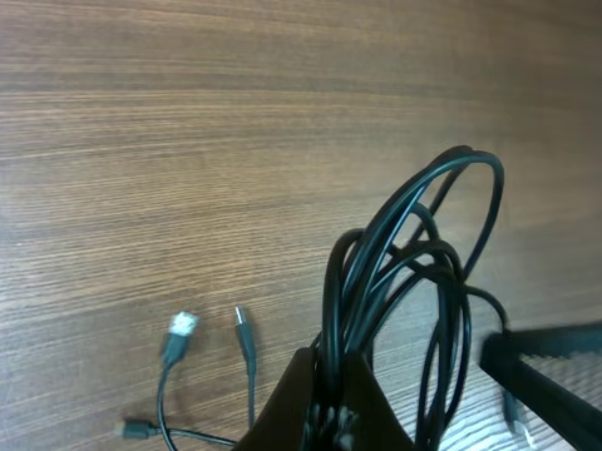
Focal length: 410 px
Tell me which of the spot at pixel (582, 278) and the spot at pixel (336, 206) is more distant from the lens.
Answer:
The spot at pixel (582, 278)
Between the spot at pixel (247, 186) and the spot at pixel (183, 252), what's the distance?
Answer:
7.1 cm
From the camera's point of view, is the spot at pixel (565, 163) or the spot at pixel (334, 150) farther away?
Answer:
The spot at pixel (565, 163)
How far away does the spot at pixel (183, 252) sit from the point where this was shot?
Answer:
30.2 cm
Determine whether the spot at pixel (247, 186) is located at a distance greater than 58 cm from the camera.
Answer:
Nope
How far does the camera sit from the spot at pixel (212, 21)?
Answer:
33.9 cm
how far is the spot at pixel (336, 206) from the spot at pixel (565, 163) in real life
Answer:
31.5 cm
